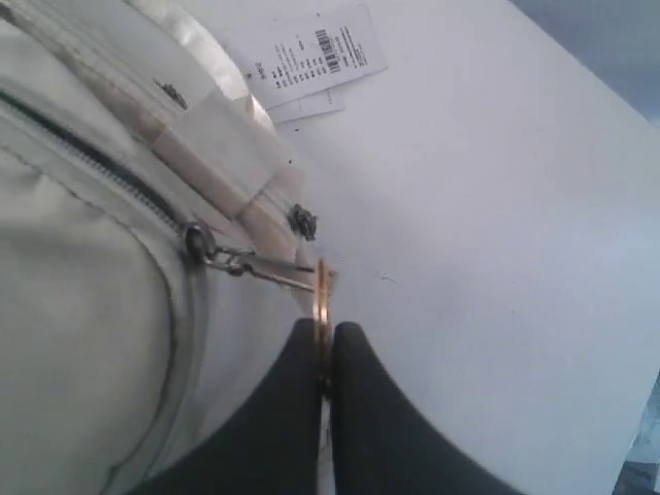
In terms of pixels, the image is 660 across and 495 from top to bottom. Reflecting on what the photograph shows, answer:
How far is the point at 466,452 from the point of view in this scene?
378mm

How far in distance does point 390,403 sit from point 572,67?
0.408m

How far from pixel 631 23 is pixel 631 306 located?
239 mm

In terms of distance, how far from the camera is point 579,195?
0.412 meters

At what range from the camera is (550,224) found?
0.403 meters

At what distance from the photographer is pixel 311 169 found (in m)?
0.344

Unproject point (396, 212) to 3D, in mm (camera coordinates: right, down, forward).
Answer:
(48, -10, 362)

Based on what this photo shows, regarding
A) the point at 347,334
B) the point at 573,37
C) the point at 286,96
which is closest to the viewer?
the point at 347,334

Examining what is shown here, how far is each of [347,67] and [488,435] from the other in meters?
0.289

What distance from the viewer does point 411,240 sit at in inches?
14.41

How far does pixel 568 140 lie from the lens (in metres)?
0.410

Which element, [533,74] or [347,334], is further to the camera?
[533,74]

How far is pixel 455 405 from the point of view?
0.376 metres

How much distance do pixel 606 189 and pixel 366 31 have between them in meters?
0.237

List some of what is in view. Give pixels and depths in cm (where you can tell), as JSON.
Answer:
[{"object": "slider", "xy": [195, 241]}, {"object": "copper-coloured ring", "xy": [323, 288]}, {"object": "paper label", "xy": [308, 51], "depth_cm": 34.4}]

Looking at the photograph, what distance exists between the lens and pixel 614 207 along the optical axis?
0.423 meters

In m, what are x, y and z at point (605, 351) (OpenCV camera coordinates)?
(0.226, 0.102, 0.420)
